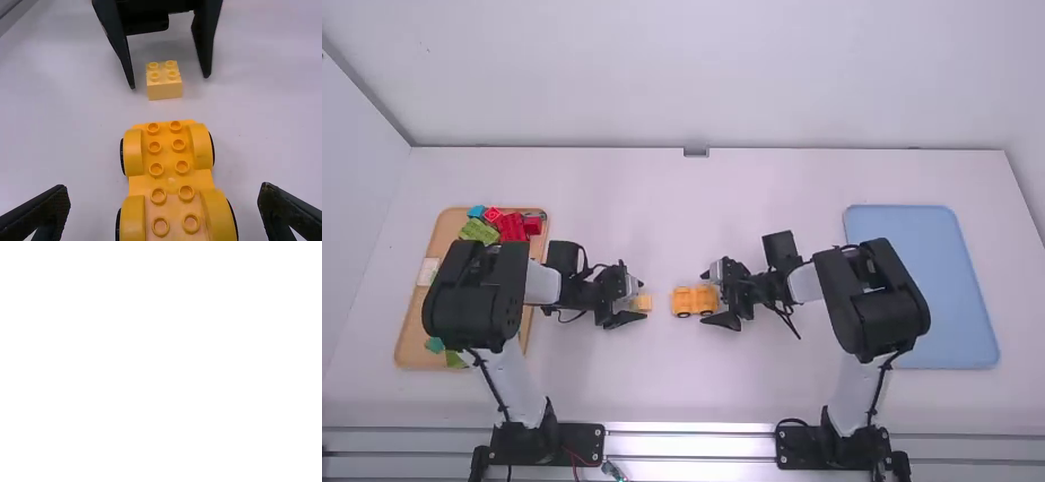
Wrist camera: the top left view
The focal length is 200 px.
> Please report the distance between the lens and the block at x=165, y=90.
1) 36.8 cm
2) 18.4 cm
2) 18.4 cm
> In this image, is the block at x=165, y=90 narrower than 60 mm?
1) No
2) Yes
2) Yes
